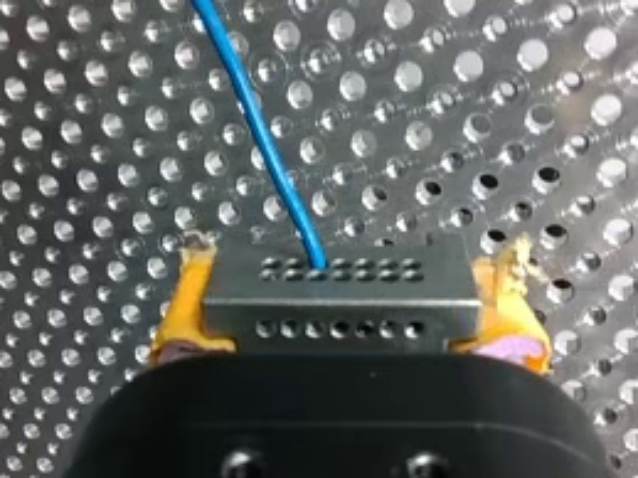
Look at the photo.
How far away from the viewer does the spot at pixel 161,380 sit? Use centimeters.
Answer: 8.5
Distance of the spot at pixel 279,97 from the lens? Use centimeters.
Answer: 26.5
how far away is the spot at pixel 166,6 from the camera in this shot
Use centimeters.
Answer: 26.7
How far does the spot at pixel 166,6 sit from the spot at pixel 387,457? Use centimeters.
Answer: 22.9
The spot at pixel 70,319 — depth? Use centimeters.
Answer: 33.8
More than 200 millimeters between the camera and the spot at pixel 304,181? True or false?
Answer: True
